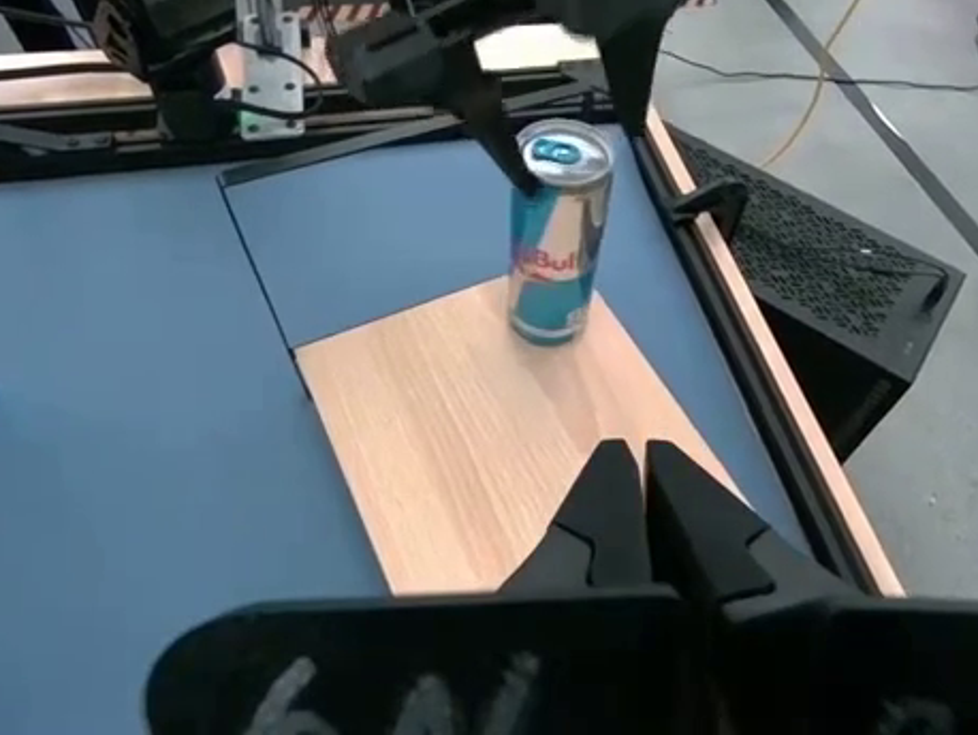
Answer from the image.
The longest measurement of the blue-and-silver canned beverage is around 13.0 cm.
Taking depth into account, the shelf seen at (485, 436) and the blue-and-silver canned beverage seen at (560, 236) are 12.6 cm apart.
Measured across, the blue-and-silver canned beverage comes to 4.8 cm.
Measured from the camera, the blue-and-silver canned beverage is 35.8 cm away.
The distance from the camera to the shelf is 40.5 cm.
